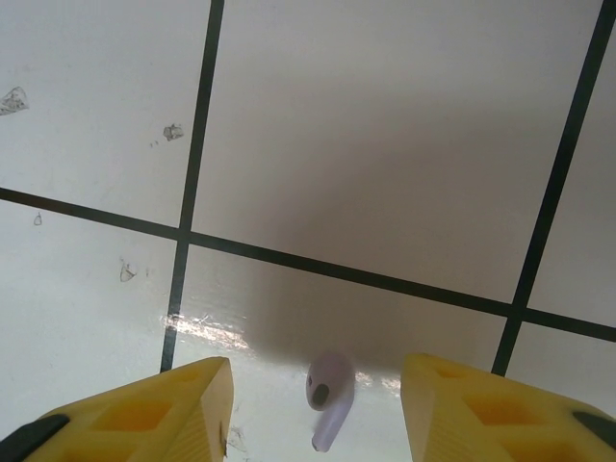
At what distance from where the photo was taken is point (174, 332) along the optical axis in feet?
0.405

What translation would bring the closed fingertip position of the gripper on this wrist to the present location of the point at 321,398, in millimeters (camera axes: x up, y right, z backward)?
(-10, 2, -10)

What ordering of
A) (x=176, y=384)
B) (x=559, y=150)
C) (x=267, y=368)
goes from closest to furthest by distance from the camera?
(x=176, y=384), (x=559, y=150), (x=267, y=368)

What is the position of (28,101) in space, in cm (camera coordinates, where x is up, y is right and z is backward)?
(4.2, -8.9, -12.0)

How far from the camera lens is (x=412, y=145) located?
0.339ft

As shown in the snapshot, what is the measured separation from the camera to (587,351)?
104 millimetres

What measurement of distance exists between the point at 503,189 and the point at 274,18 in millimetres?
78

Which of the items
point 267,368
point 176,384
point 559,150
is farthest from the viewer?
point 267,368

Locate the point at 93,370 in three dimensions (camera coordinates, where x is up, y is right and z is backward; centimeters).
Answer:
(-4.7, -7.4, -13.1)

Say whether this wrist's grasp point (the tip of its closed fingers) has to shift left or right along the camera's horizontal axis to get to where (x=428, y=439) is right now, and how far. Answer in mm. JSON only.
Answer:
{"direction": "right", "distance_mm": 22}

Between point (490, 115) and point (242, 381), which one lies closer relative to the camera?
point (490, 115)

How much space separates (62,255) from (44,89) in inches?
2.10

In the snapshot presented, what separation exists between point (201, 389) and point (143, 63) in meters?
0.094

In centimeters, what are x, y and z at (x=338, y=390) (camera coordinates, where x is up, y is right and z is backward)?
(-4.5, 0.9, -11.0)

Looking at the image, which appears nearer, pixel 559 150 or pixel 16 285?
pixel 559 150

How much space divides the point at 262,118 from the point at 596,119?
8.7 cm

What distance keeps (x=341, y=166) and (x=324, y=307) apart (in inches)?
1.65

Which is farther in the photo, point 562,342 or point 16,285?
point 16,285

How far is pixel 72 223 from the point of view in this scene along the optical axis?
0.405ft

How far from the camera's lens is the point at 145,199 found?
0.388 feet

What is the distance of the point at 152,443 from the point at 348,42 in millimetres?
101

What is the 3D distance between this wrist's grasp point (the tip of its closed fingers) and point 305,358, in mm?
25

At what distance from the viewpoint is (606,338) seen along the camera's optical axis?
10.3 centimetres

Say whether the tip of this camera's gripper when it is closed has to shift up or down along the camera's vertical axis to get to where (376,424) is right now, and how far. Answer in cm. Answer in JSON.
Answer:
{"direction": "down", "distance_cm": 2.4}

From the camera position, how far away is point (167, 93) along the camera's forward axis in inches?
4.42

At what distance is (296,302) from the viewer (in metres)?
0.115

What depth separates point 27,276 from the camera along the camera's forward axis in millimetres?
129
